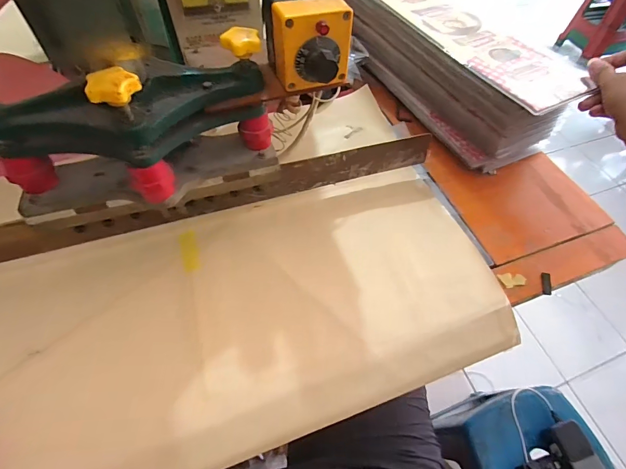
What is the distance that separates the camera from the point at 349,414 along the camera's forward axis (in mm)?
396

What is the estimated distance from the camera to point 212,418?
0.385m

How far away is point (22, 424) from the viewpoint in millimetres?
392

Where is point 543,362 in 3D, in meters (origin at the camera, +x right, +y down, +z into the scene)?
(0.769, 0.426, 1.186)

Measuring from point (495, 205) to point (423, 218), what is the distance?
5.81 inches

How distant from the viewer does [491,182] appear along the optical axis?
57.5 centimetres

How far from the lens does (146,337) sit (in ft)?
1.425

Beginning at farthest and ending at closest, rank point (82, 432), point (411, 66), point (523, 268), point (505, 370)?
point (505, 370) > point (411, 66) > point (523, 268) > point (82, 432)

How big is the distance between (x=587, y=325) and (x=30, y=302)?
1622mm

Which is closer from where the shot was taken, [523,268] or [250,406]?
[250,406]

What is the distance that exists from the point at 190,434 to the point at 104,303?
7.55 inches

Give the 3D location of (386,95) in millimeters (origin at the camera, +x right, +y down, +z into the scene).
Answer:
(143, -268, 670)

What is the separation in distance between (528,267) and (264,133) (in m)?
0.395

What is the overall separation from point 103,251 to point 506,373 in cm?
125.6

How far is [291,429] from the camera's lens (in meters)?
0.390

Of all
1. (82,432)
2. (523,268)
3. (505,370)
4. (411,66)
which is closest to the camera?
(82,432)

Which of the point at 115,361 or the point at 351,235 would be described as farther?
the point at 351,235

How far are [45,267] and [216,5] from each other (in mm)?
422

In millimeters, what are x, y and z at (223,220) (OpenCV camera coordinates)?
(-124, -21, 517)

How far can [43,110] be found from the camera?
313 millimetres

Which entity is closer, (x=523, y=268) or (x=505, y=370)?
(x=523, y=268)

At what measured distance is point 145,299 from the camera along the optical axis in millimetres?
464

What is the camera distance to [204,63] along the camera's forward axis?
404 millimetres
